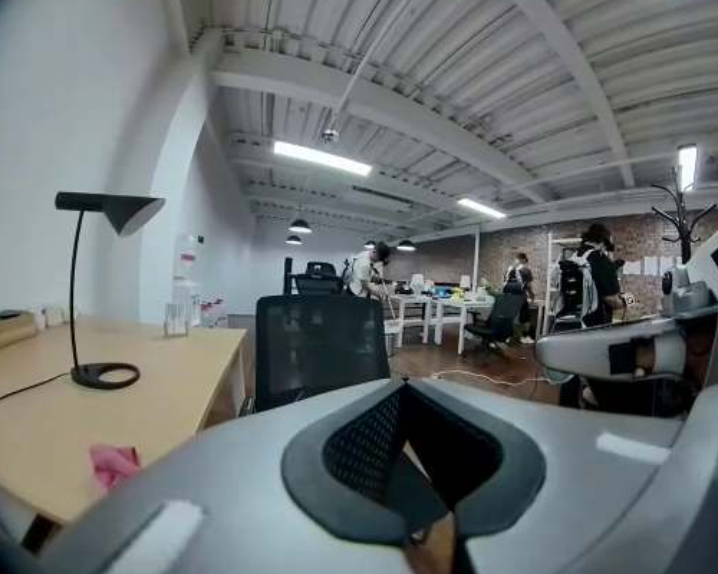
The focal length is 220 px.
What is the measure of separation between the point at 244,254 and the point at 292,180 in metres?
1.955

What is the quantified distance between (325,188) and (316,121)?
2.088 metres

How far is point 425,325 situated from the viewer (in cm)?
340.7

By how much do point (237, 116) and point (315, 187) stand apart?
227.8 centimetres

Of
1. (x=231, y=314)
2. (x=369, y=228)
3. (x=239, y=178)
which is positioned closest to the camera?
(x=239, y=178)

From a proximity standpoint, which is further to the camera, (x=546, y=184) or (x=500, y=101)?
(x=546, y=184)

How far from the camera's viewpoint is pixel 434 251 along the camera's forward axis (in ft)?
16.796

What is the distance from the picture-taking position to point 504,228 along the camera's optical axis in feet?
14.007

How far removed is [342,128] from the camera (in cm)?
253.9

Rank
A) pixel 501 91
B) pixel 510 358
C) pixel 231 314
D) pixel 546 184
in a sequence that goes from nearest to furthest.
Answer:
pixel 501 91 → pixel 510 358 → pixel 546 184 → pixel 231 314

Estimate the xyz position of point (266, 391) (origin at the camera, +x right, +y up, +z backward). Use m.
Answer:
(-0.315, -0.342, -0.680)

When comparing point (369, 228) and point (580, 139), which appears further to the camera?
point (369, 228)

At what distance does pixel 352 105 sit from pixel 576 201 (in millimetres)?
3904

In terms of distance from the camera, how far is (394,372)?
229.7 cm

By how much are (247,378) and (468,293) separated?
302.6 cm

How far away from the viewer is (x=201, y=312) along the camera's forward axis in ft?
8.141

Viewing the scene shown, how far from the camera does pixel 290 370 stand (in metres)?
0.735

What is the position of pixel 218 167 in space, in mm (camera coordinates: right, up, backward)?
(-2112, 1696, -2746)

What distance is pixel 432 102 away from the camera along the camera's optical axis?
181.5 cm

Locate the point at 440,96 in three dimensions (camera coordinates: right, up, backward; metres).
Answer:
(0.766, 2.018, -1.701)

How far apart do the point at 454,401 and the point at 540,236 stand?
5180 millimetres

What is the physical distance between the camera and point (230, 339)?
2.958 ft

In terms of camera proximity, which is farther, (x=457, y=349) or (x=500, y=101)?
(x=457, y=349)
